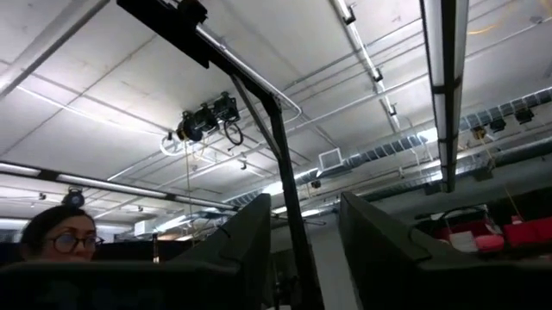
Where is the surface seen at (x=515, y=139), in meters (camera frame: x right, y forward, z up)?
(3.727, 4.314, 0.277)

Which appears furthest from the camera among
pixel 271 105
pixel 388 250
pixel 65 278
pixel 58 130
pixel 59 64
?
pixel 58 130

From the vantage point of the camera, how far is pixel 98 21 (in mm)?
1983

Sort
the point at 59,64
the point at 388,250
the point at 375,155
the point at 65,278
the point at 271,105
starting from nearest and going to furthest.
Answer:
the point at 65,278 < the point at 388,250 < the point at 271,105 < the point at 59,64 < the point at 375,155

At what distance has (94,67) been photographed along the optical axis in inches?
91.47

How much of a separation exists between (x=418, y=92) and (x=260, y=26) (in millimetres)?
2152

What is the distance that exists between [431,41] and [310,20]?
3.319 feet

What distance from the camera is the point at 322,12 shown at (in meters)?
2.160

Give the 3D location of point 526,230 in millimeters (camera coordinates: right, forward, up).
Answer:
(1588, 1756, -470)

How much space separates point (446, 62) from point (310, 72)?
1.345 m

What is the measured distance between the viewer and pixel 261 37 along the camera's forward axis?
2.308 meters

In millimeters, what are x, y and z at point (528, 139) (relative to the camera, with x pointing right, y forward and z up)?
(3837, 4213, 257)

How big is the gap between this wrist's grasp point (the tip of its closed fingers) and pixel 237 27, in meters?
2.339

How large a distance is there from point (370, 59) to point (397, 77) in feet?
1.653

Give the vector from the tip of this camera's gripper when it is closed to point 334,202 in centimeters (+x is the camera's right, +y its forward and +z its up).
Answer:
(116.3, 565.2, -93.6)

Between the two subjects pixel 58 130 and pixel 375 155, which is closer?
pixel 58 130

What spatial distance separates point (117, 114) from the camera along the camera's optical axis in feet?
9.521

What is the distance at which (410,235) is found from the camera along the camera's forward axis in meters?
0.069

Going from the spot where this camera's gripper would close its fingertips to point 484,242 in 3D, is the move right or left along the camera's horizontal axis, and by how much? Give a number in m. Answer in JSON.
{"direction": "right", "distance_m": 1.401}

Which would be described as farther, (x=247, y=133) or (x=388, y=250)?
(x=247, y=133)

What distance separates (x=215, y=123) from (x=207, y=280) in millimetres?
3188

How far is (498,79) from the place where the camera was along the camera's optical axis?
10.576 feet

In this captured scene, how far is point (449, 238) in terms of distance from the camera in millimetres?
2019

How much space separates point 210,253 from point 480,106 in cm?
441.9

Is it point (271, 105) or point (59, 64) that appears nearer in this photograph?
point (271, 105)

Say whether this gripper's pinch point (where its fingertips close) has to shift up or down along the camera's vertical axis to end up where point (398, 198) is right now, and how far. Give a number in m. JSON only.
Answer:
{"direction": "down", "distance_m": 0.836}

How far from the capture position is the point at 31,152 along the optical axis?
10.457 ft
